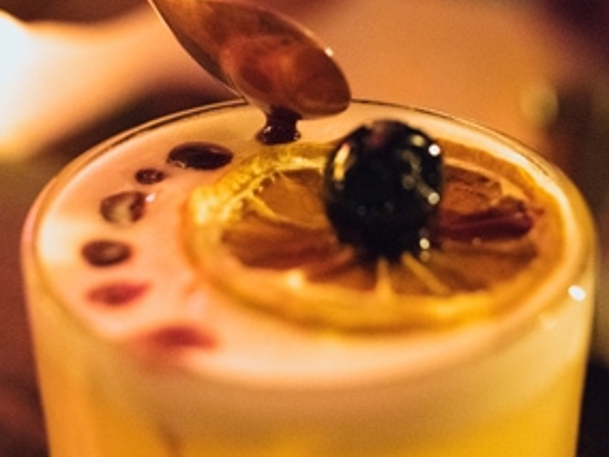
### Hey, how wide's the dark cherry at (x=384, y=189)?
17 mm

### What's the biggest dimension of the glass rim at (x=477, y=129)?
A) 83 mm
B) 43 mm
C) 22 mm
A

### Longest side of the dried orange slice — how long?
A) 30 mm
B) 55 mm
B

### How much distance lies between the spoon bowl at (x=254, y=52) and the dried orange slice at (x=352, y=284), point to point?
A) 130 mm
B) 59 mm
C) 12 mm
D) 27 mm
B

